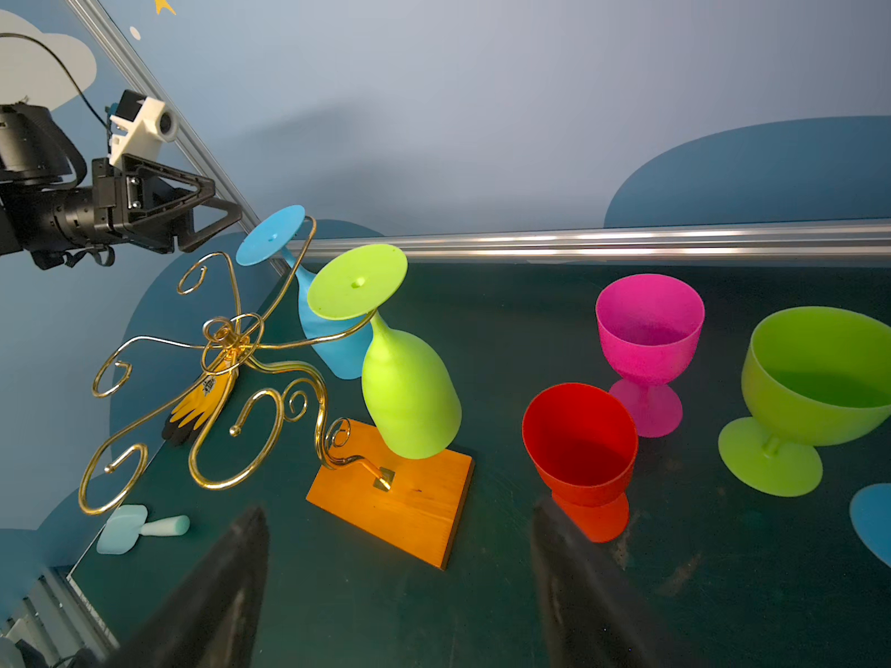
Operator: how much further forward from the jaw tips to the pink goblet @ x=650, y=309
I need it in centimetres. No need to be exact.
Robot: Looks like 28 centimetres.
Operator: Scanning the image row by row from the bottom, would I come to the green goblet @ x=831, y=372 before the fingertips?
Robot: No.
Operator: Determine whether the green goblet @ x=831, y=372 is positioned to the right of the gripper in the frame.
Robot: yes
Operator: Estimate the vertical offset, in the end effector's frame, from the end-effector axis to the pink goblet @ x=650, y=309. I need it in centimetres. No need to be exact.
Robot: The up/down move of the end effector in its own frame that lines it up with the pink goblet @ x=650, y=309 is 9 centimetres down.
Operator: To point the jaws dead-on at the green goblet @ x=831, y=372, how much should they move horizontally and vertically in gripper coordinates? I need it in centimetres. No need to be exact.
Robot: The gripper should go 36 centimetres right and 9 centimetres down.
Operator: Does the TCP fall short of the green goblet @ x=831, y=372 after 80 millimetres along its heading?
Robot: yes
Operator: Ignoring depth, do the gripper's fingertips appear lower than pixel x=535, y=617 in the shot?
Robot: No.
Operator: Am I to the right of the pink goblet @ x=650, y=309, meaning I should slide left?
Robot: no
